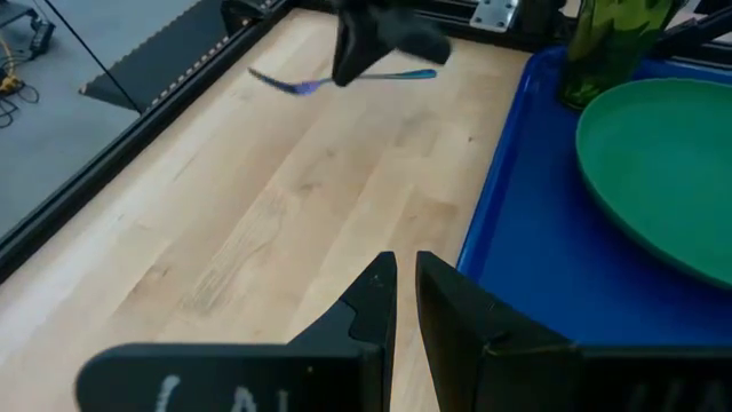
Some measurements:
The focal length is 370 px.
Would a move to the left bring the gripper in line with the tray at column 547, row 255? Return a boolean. false
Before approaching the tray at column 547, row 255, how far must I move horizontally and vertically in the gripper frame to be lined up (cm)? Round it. Move the gripper 14 cm to the right and 9 cm down.
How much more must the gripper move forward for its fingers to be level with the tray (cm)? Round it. 19 cm ahead.
